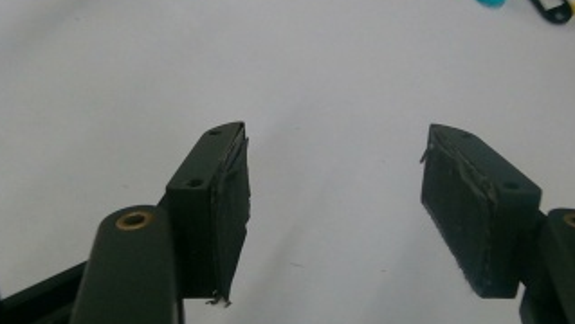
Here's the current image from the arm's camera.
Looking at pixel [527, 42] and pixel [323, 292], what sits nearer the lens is pixel [323, 292].
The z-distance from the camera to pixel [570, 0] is 9.6 inches.
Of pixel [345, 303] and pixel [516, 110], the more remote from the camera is pixel [516, 110].
